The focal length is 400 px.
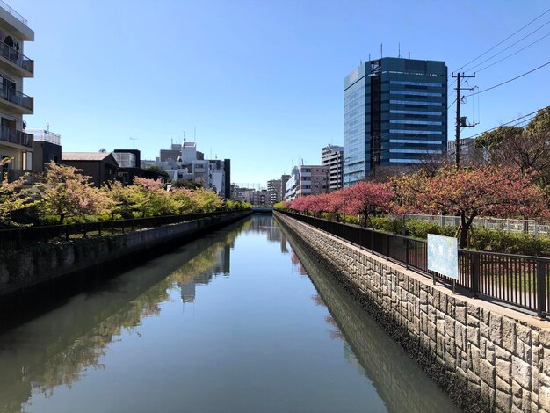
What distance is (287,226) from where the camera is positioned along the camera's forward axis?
63.9 m

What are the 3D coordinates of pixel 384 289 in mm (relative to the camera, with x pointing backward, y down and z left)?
(-11570, 2377, -3132)

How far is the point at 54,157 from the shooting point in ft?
120

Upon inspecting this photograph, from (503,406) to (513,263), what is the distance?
2.10m

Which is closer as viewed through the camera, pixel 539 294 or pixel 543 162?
pixel 539 294

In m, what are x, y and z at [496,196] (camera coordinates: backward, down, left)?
(-12.29, -0.31, -6.75)

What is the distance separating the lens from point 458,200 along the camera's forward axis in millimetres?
12664

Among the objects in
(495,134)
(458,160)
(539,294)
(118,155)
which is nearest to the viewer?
(539,294)

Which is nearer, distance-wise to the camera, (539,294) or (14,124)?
(539,294)

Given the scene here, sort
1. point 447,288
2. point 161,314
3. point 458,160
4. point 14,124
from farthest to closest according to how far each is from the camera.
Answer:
point 14,124 > point 458,160 > point 161,314 > point 447,288

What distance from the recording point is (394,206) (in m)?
22.4

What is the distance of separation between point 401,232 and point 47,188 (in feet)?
62.2

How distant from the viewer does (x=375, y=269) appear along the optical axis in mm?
12680

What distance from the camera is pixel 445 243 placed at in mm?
7453

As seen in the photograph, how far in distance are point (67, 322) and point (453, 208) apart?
40.8ft

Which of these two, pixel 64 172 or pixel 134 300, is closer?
pixel 134 300

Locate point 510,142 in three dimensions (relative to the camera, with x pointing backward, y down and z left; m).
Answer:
(-29.02, -4.57, -16.88)

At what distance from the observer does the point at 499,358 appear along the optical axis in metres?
5.64

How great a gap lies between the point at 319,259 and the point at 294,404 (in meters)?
19.0

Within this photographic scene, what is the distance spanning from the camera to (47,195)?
19094 millimetres

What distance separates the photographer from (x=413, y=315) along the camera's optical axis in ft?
29.8

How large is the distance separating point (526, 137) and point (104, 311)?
97.1 feet

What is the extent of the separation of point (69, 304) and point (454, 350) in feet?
40.8
